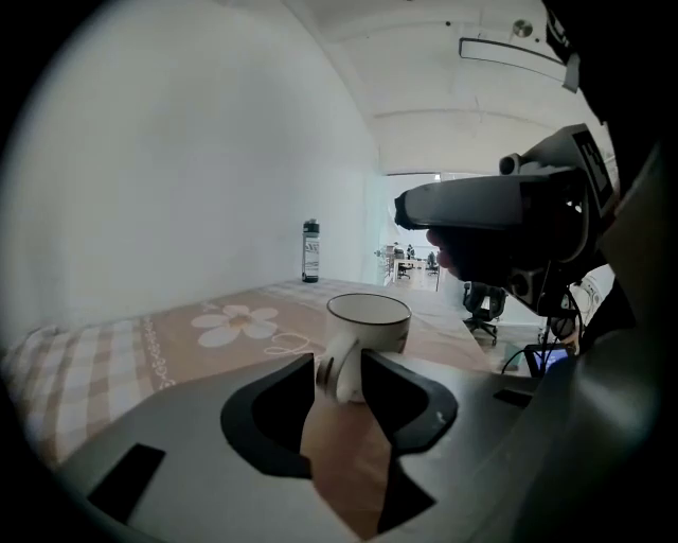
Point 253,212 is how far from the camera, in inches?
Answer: Approximately 18.6 inches.
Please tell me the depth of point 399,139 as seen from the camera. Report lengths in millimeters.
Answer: About 2049 millimeters.
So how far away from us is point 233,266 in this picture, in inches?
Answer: The depth is 17.0 inches.
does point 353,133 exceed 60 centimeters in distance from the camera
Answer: yes
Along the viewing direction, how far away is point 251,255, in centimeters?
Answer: I'd say 49.1 centimeters.
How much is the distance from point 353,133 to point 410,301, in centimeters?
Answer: Straight line: 146.4 centimeters.
